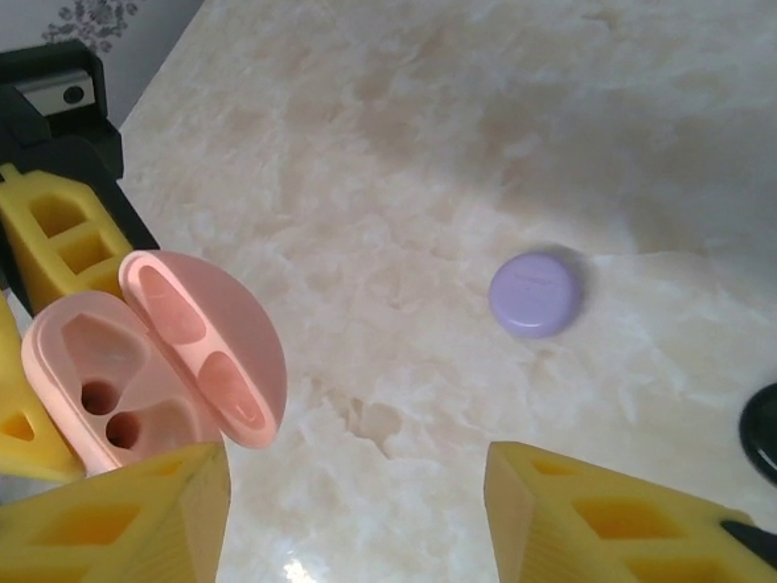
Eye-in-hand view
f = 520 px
Query: Along the approach direction, how far is the lid at 200,311 past the fingertips, in centimeters? Leave out the unit.
Result: 2.4
Query: can u tell if the pink case at 156,374 is left or right of gripper
Result: left
Query: What translation, sideways and vertical only, points the jaws at the lid at 200,311, in centimeters?
Result: left 3.2, then up 1.9
Query: The pink case at 156,374: how far in front of the fingers, along the direction the hand points, in centimeters? Leave out the unit.
Result: 2.2
